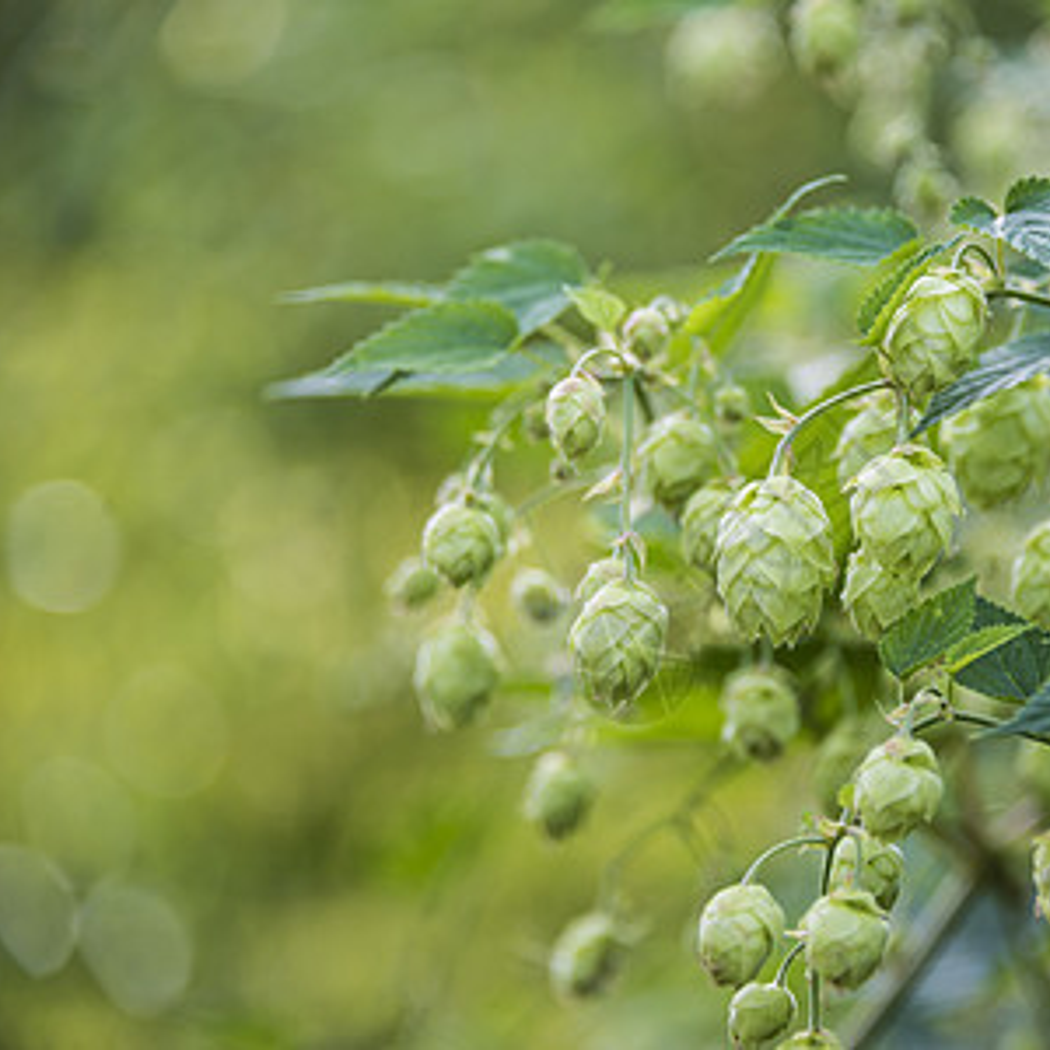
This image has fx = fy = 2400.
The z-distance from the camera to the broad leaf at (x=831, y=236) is 53 centimetres.
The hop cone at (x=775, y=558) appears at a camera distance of 48 centimetres.
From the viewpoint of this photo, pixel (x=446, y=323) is 57 centimetres away.
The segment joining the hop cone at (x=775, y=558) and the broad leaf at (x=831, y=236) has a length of 8 centimetres.
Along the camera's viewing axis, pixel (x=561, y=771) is 65 centimetres out.
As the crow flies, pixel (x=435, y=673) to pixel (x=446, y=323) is 9 centimetres.
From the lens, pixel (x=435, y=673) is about 59 centimetres away.
